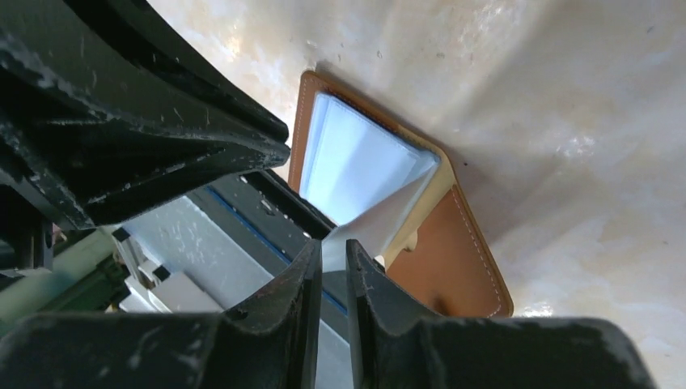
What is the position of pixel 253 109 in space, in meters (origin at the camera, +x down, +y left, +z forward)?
(-0.035, 0.035, 0.137)

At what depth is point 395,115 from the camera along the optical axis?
0.172 m

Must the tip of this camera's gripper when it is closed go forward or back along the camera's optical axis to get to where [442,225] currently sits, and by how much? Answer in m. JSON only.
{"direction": "forward", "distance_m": 0.027}

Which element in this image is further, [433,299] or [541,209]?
[433,299]

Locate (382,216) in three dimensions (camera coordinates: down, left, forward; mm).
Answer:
(10, -19, 171)

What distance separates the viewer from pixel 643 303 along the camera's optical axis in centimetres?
15.5

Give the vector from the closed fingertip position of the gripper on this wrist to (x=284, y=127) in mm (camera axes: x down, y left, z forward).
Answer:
(-51, 22, 8)

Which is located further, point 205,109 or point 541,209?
point 541,209

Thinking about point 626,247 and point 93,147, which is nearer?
point 93,147

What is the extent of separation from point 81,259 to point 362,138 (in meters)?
6.425

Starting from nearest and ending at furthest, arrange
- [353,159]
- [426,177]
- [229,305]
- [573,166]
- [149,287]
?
[573,166]
[426,177]
[353,159]
[229,305]
[149,287]

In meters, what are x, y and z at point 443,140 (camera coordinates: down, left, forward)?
(-0.026, -0.047, 0.164)

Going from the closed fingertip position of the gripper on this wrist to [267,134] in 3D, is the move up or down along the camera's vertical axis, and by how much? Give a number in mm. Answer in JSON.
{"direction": "up", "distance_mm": 46}

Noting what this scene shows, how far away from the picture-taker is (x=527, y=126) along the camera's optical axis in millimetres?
138

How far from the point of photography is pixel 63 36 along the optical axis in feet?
0.213

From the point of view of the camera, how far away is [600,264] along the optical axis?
156 millimetres

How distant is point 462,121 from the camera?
153 millimetres

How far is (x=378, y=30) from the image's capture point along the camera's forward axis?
150mm

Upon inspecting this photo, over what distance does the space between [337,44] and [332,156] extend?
0.062m

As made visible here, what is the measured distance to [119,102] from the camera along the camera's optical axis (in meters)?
0.078

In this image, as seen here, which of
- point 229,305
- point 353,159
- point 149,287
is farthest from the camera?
point 149,287

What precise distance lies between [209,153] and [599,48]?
0.136 metres

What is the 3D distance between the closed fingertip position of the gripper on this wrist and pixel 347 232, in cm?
2.1

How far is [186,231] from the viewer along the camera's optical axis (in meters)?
0.476

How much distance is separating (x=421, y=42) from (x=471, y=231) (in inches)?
3.49

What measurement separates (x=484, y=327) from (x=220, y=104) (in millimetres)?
116
